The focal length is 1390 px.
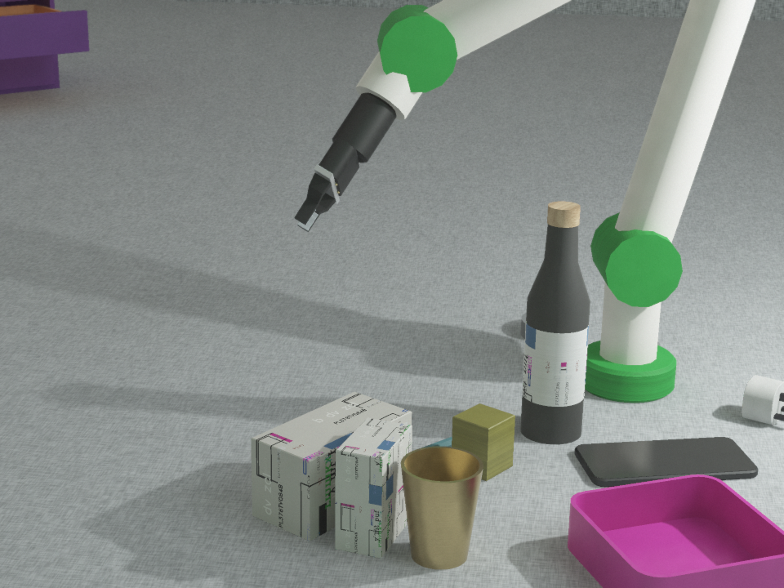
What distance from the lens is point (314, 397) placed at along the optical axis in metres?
1.441

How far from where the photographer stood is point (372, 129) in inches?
55.35

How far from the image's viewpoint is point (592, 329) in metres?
1.642

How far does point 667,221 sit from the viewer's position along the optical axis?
1397mm

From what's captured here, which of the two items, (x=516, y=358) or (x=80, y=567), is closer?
(x=80, y=567)

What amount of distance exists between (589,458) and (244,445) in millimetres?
327

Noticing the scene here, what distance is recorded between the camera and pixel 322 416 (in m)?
1.215

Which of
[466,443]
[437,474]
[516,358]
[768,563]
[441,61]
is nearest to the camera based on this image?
[768,563]

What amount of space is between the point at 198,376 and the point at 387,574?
45.2cm

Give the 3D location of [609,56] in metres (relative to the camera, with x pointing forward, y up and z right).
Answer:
(3.478, 0.594, 0.545)

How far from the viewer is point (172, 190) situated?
2204 mm

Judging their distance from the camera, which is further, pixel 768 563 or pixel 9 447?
pixel 9 447

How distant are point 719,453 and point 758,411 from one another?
99mm

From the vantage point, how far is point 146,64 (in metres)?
3.265

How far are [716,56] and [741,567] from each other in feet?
1.727

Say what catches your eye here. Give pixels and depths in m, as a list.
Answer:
- bottle (556, 336): 1.305 m
- box (309, 463): 1.133 m

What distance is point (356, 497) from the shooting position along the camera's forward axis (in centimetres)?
112.2

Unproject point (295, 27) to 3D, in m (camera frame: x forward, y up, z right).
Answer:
(3.859, 0.741, -0.269)
